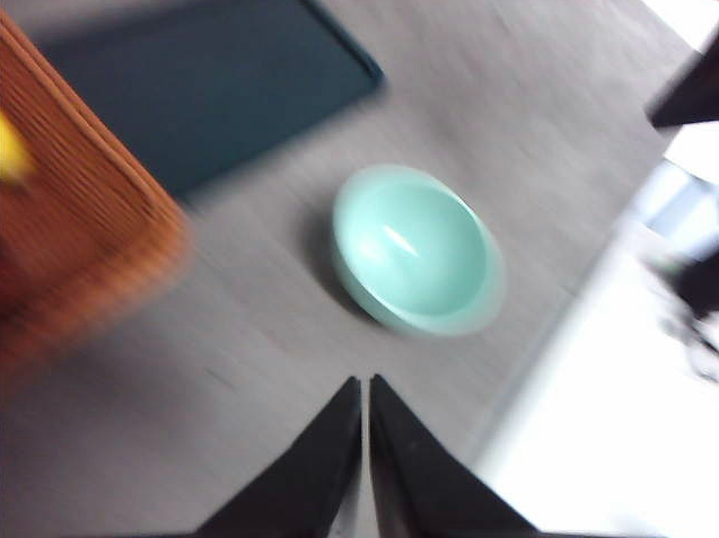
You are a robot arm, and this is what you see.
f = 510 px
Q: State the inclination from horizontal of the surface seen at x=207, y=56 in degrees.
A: 1°
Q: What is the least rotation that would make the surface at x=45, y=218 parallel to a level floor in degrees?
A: 4°
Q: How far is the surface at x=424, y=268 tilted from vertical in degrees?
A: 61°
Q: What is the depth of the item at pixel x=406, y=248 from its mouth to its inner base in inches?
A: 1.9 in
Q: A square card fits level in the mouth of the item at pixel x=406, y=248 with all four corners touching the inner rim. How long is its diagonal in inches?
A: 4.4 in
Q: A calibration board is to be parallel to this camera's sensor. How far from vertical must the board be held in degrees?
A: 55°
